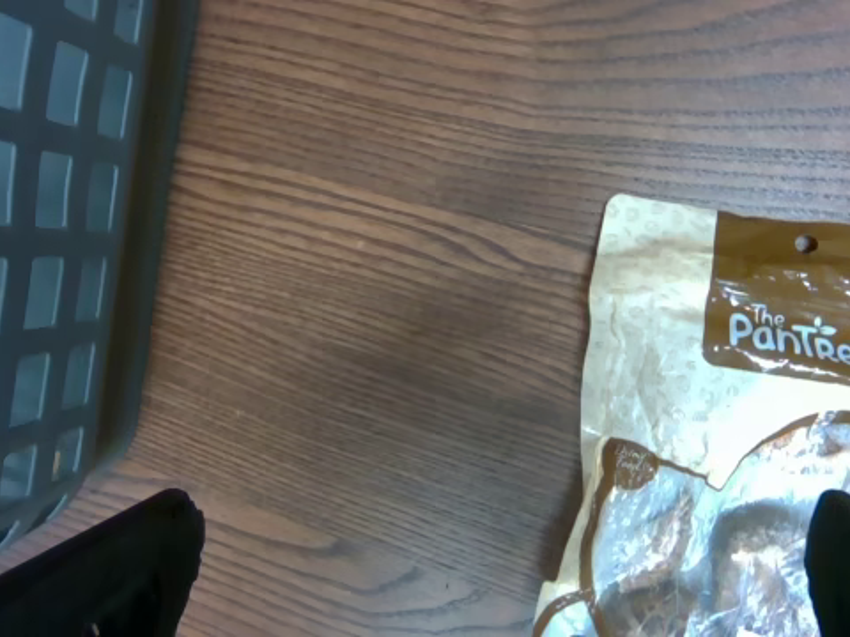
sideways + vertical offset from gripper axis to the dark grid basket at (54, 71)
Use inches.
Left by 5.6 in and up by 2.5 in
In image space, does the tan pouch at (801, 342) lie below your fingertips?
No
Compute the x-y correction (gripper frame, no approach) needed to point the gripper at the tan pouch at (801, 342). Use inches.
Right by 4.4 in and down by 1.0 in
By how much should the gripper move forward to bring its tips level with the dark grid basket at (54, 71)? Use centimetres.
13.1 cm
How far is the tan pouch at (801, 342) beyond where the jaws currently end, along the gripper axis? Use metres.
0.113 m
